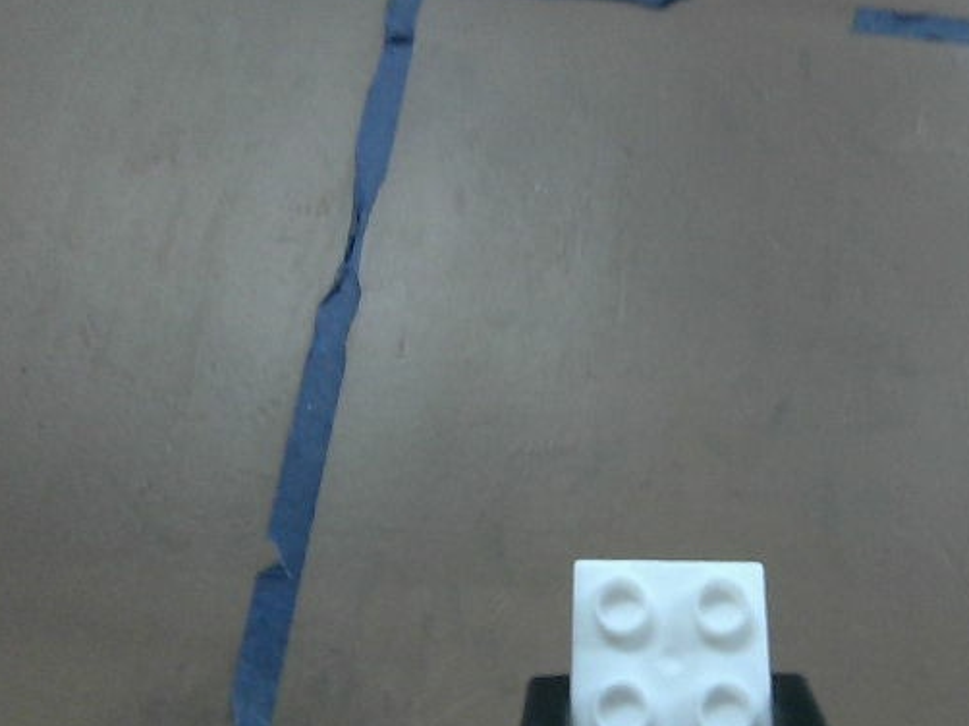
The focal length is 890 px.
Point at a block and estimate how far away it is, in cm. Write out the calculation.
Pixel: (670, 678)
Endpoints: (572, 663), (769, 663)
Apparent size = 769 - 572 = 197 px
Real size ≈ 3.2 cm
Depth = focal length · real size / apparent size = 890 · 3.2 / 197 = 14.5 cm
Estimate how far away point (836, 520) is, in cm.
21.7
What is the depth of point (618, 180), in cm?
25.0
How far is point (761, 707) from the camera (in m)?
0.143
